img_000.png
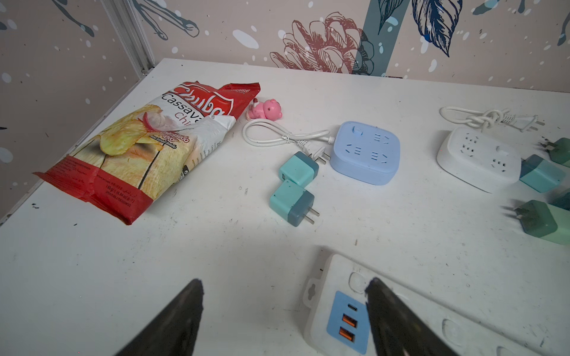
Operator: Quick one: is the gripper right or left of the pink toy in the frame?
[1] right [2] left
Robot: [1]
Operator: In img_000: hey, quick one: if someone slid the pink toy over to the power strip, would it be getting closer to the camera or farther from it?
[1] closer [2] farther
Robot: [1]
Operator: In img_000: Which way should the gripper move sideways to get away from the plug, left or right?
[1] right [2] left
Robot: [2]
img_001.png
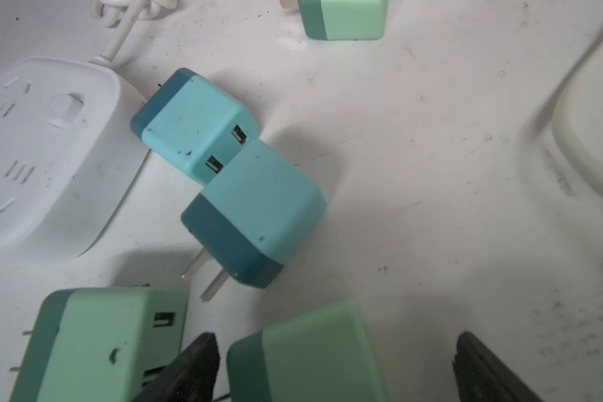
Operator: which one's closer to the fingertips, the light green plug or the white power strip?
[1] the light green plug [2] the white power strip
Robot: [1]
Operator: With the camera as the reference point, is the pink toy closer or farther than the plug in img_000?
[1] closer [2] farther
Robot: [2]
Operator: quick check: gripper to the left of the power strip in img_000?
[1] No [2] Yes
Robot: [2]
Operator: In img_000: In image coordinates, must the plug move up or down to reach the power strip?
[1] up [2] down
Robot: [2]
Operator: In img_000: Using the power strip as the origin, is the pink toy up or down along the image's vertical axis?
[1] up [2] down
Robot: [1]
